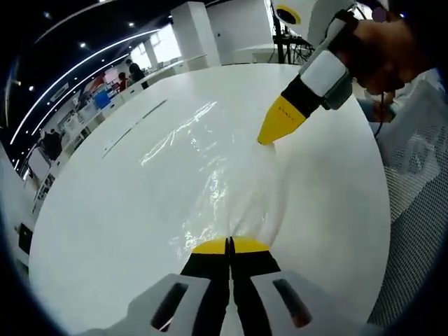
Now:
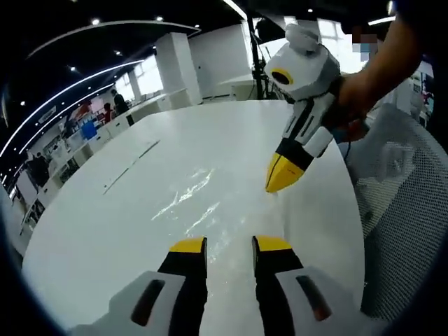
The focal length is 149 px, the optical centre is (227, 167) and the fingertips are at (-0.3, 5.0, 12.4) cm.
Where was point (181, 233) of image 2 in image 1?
[175, 194]
